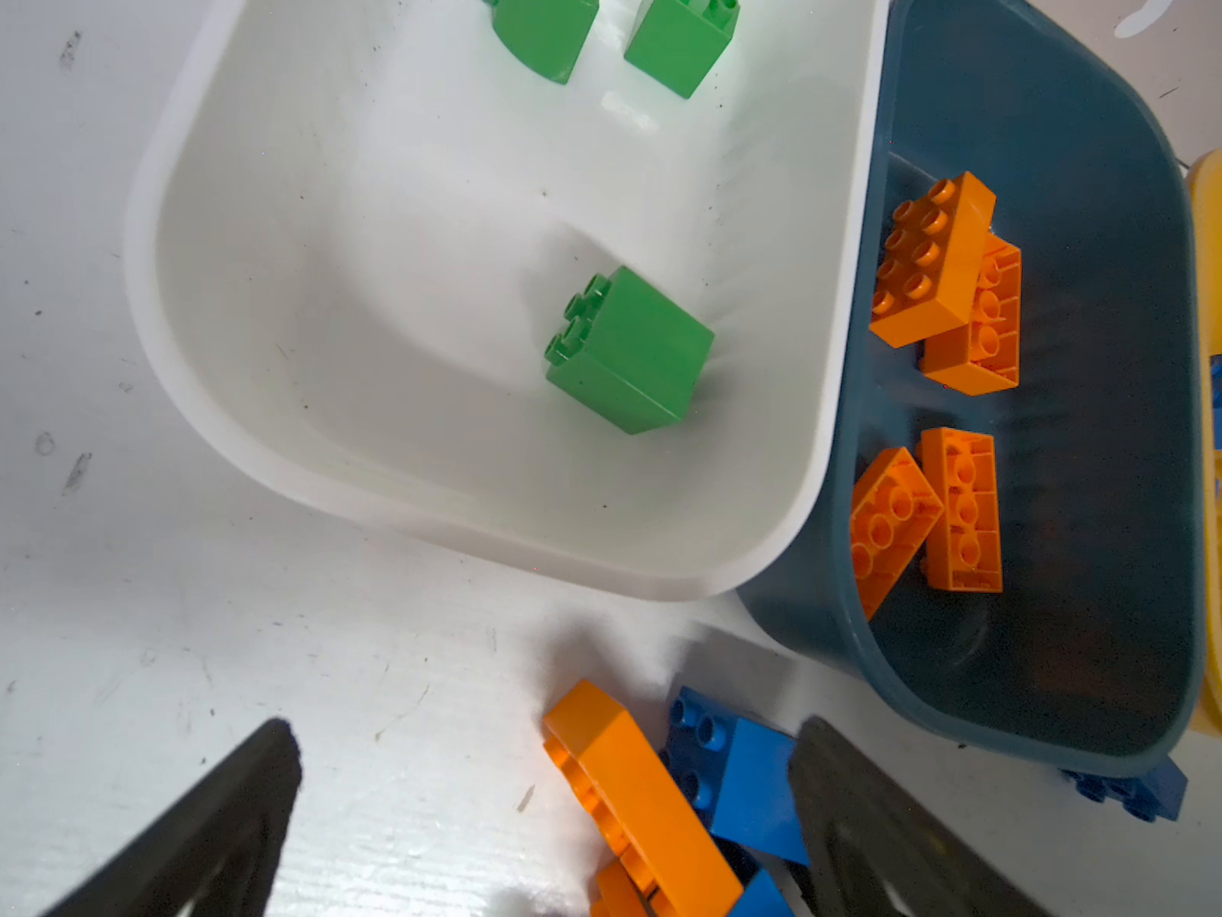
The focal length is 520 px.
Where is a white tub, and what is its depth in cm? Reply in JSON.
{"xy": [383, 199], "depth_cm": 17.2}
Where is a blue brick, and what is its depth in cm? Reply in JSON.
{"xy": [724, 756], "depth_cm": 15.6}
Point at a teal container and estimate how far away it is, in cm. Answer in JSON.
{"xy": [1055, 673], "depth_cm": 19.8}
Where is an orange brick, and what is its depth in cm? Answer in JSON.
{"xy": [943, 224], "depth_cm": 21.6}
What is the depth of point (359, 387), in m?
0.162
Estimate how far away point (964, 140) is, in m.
0.234
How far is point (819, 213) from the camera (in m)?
0.159
